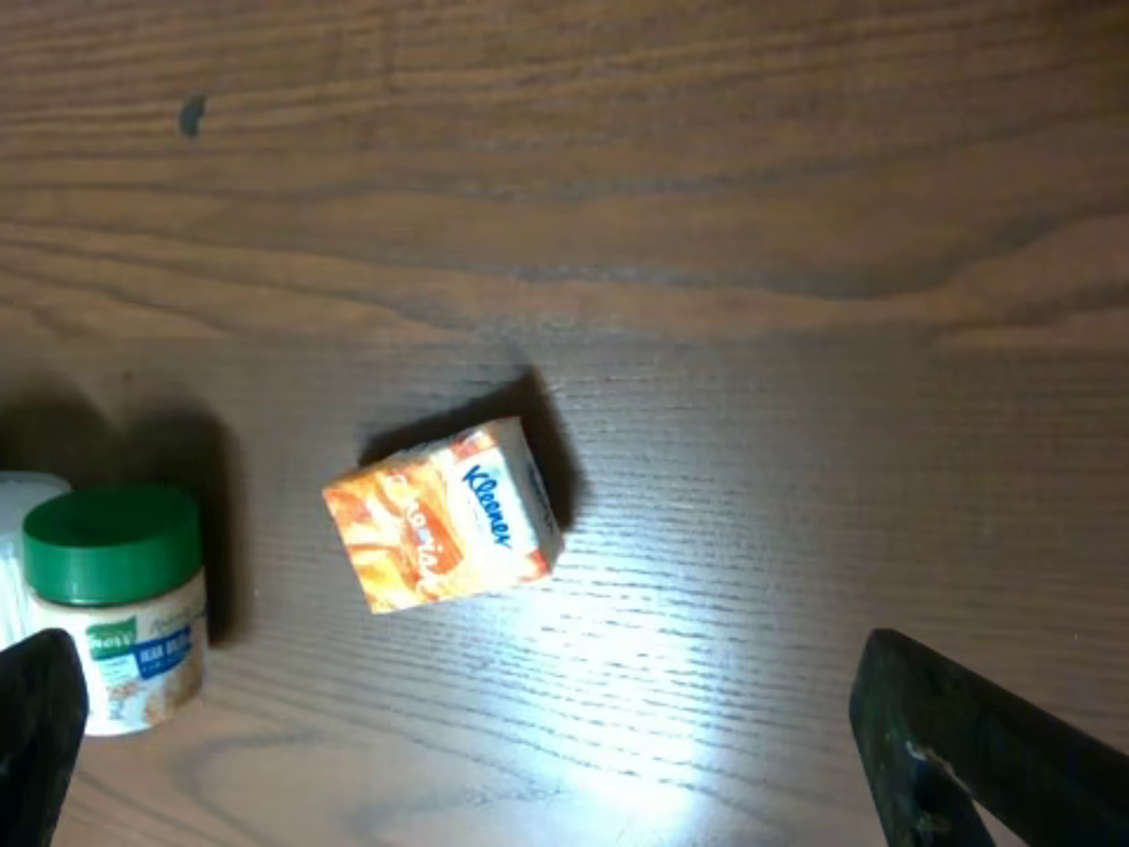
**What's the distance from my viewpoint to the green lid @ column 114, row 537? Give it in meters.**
0.283 meters.

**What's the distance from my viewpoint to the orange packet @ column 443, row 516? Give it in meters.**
0.254 meters.

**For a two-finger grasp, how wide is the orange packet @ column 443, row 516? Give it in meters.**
Around 0.051 meters across.

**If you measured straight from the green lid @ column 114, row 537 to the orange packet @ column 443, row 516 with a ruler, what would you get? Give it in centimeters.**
12.7 centimeters

